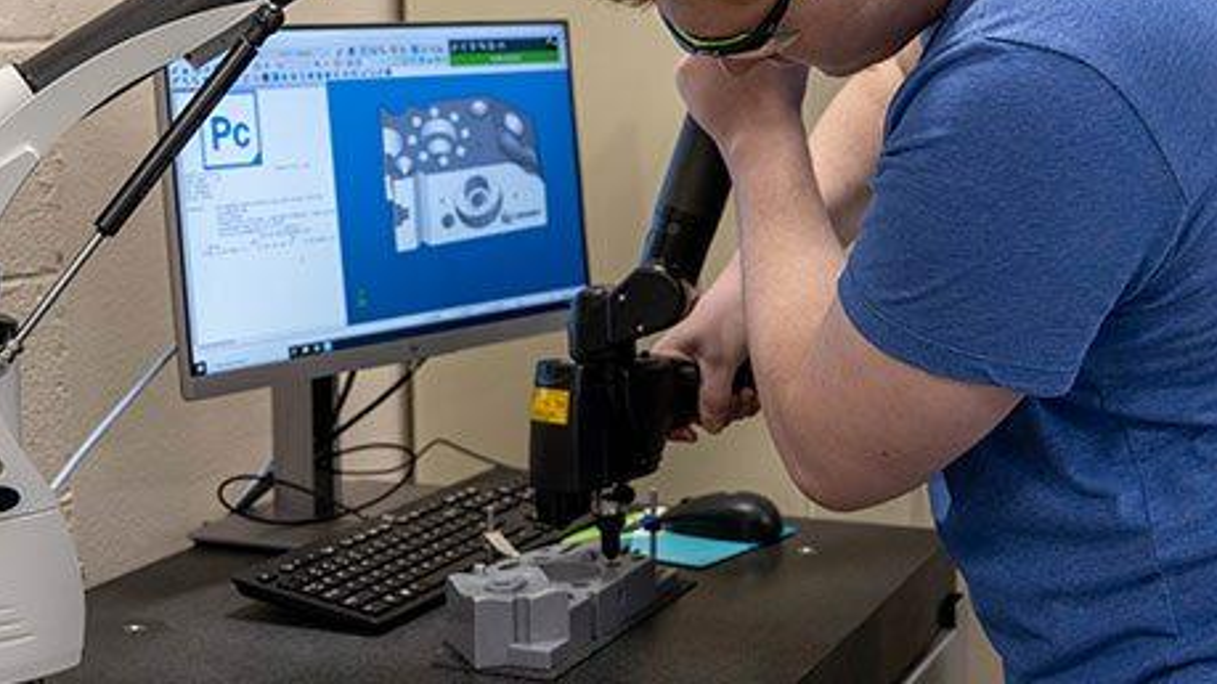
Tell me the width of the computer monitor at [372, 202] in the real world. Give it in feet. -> 1.5 ft
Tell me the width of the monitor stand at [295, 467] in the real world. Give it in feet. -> 0.6 ft
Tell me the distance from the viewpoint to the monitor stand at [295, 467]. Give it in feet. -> 10.6 ft
